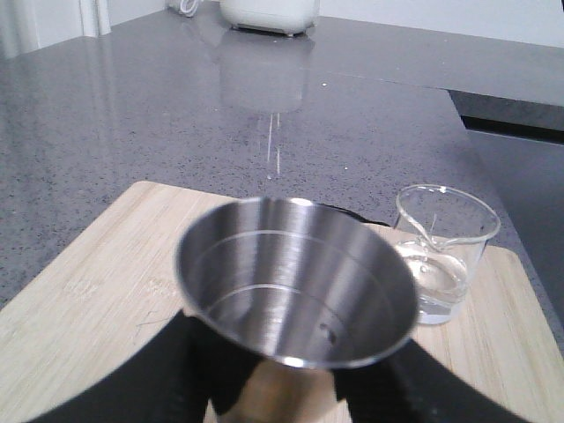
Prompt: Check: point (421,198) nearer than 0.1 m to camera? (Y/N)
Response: N

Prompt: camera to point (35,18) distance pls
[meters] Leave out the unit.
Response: 0.659

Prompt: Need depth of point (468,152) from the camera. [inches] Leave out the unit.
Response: 19.5

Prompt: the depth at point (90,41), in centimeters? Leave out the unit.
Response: 74.5

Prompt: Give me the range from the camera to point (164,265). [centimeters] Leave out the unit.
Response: 25.8

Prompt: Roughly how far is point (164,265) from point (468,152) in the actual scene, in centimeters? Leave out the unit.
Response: 37.7

